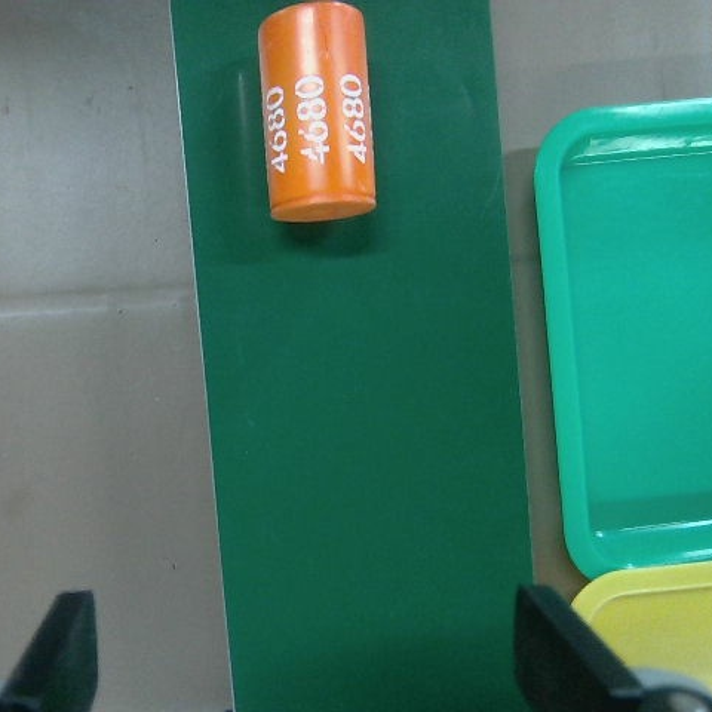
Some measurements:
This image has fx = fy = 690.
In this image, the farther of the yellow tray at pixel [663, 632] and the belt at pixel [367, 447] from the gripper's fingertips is the yellow tray.
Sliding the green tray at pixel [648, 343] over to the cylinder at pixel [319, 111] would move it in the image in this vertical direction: up.
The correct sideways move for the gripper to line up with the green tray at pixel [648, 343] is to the right.
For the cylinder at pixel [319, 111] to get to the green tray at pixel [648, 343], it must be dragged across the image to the right.
